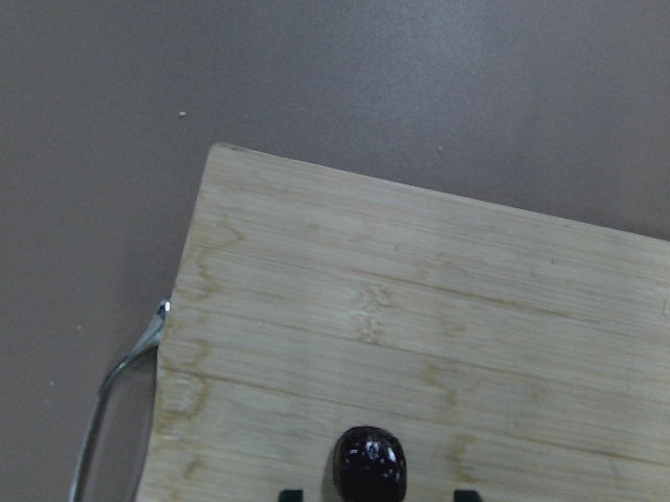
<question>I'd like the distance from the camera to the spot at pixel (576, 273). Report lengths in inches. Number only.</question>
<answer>7.5</answer>
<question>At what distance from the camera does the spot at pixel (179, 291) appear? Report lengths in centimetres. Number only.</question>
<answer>17.6</answer>
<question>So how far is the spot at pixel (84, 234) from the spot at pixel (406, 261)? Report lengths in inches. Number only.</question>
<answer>5.0</answer>
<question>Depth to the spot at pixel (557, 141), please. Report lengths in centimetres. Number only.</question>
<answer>21.8</answer>
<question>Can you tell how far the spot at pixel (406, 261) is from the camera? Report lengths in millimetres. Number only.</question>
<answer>185</answer>
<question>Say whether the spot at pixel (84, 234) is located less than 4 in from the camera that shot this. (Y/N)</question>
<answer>N</answer>
